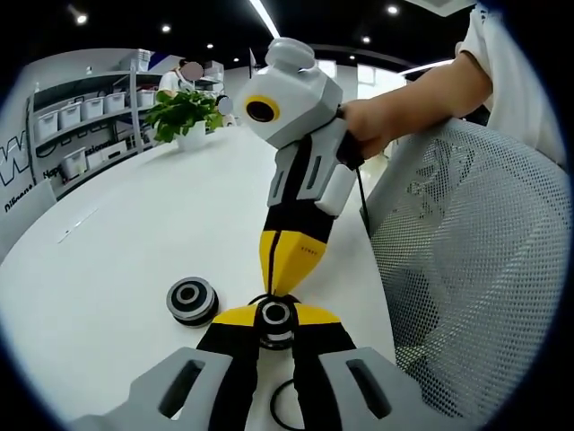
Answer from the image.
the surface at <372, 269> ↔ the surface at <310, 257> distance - 0.089m
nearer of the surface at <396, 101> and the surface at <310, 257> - the surface at <310, 257>
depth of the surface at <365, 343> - 0.110m
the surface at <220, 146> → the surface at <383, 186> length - 0.686m
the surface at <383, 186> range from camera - 0.252m
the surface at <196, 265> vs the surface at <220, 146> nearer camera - the surface at <196, 265>
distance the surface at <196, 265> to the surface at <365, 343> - 0.173m
